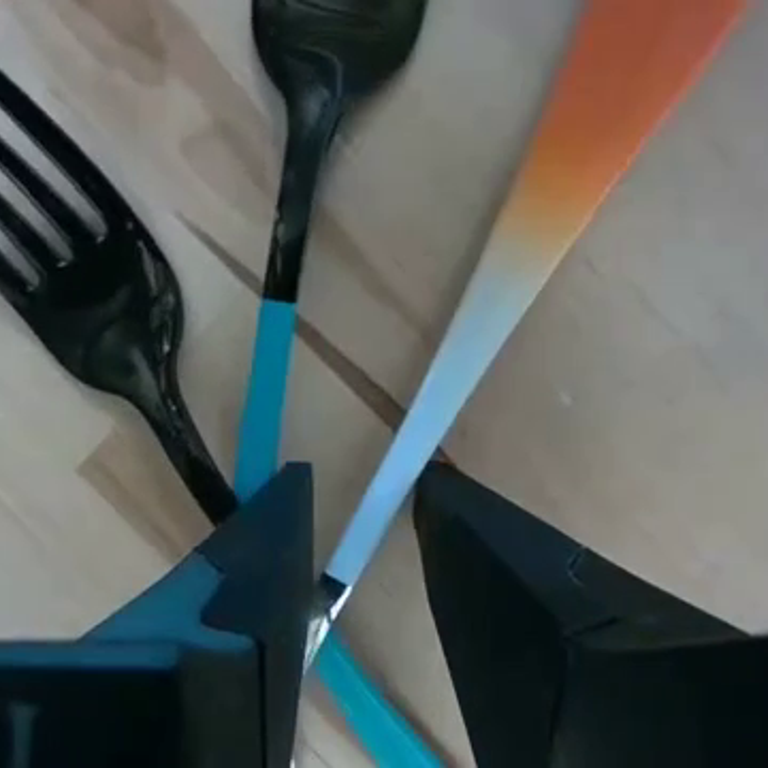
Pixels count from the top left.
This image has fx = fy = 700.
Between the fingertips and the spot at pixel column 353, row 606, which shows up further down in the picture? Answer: The spot at pixel column 353, row 606 is further down in the picture.
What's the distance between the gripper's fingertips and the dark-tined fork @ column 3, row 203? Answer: approx 3 in
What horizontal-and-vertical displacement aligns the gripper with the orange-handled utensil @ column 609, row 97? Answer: I'd say 1 in right and 2 in up.
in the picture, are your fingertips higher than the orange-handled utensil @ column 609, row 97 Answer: No.
